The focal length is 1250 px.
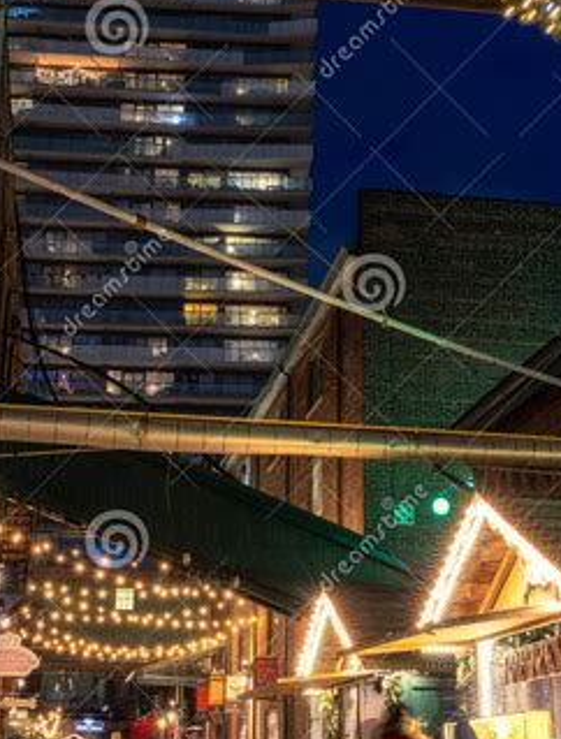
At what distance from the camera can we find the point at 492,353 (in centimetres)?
2913

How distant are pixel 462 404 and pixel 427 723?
948 centimetres

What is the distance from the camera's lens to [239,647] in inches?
1785

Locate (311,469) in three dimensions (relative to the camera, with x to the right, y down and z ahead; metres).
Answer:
(0.90, 2.90, 36.19)

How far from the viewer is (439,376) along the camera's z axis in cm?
2939

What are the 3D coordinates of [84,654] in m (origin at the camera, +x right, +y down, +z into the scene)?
(-6.33, 9.22, 39.83)

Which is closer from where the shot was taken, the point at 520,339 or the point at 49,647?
the point at 520,339

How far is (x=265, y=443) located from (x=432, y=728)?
23.2 ft

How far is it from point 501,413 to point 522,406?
62 cm

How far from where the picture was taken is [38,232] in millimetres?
79763

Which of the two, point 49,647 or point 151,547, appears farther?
point 49,647

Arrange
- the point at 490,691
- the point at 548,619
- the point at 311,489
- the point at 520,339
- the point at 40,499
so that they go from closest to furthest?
the point at 548,619, the point at 490,691, the point at 40,499, the point at 520,339, the point at 311,489

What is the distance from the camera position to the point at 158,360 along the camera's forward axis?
262 ft

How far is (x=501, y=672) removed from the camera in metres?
14.2

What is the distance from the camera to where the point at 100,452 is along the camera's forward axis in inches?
761

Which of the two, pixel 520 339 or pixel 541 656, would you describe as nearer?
pixel 541 656

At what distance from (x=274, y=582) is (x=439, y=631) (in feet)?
24.1

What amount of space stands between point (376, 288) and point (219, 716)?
2350 cm

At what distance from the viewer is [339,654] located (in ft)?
57.3

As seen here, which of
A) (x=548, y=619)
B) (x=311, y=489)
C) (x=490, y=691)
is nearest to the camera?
(x=548, y=619)

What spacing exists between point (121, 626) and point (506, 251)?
647 inches

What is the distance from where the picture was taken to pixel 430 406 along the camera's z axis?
29274 millimetres

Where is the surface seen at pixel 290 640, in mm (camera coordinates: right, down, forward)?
(303, 7882, 35984)
